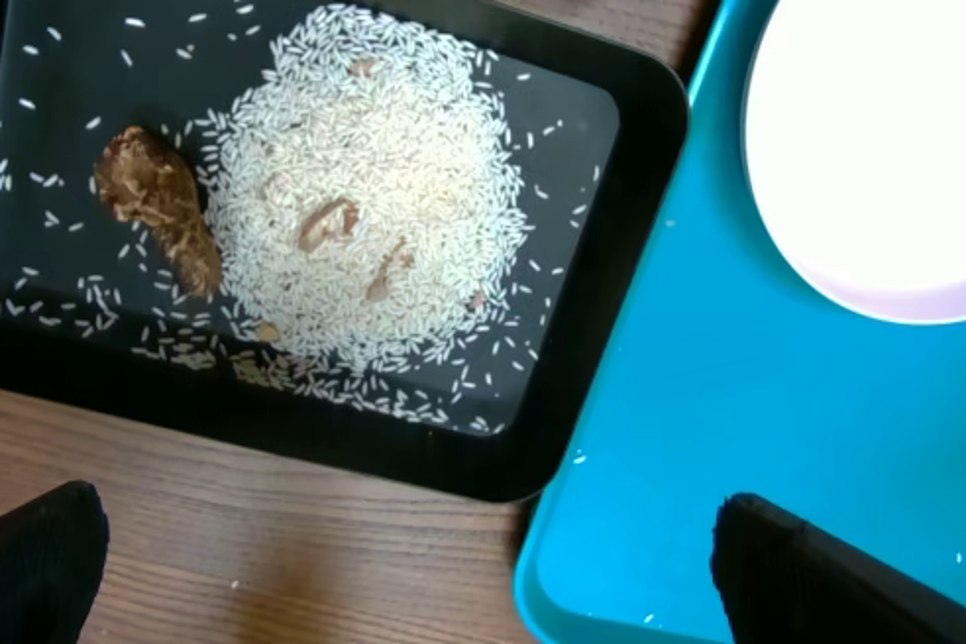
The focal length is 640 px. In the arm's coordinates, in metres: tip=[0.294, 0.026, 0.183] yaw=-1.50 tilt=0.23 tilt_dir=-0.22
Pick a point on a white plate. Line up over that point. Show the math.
White plate: pixel (892, 97)
Spot straight below the gripper: (382, 268)
Offset right in the picture ≈ 0.215 m
Offset up in the picture ≈ 0.074 m
Picture right, in the arm's axes = (cos(yaw), sin(yaw)) = (cos(-1.50), sin(-1.50)) = (0.071, -0.997)
Picture up, in the arm's axes = (-sin(yaw), cos(yaw)) = (0.997, 0.071)
Move = offset right × picture right + offset up × picture up = 0.215 × (0.071, -0.997) + 0.074 × (0.997, 0.071) = (0.089, -0.209) m
Target = tip + move = (0.294, 0.026) + (0.089, -0.209) = (0.383, -0.183) m
Length of the move = √(0.089² + (-0.209)²) = 0.227 m
Lined up to begin with (within 0.02 m)? 0.227 ≥ 0.02, so no
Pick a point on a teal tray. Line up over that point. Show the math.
Teal tray: pixel (805, 405)
Spot straight below the gripper: (382, 268)
Offset right in the picture ≈ 0.205 m
Offset up in the picture ≈ -0.069 m
Picture right, in the arm's axes = (cos(yaw), sin(yaw)) = (cos(-1.50), sin(-1.50)) = (0.071, -0.997)
Picture up, in the arm's axes = (-sin(yaw), cos(yaw)) = (0.997, 0.071)
Move = offset right × picture right + offset up × picture up = 0.205 × (0.071, -0.997) + (-0.069) × (0.997, 0.071) = (-0.054, -0.209) m
Target = tip + move = (0.294, 0.026) + (-0.054, -0.209) = (0.240, -0.183) m
Length of the move = √((-0.054)² + (-0.209)²) = 0.216 m
Lined up to begin with (within 0.02 m)? 0.216 ≥ 0.02, so no
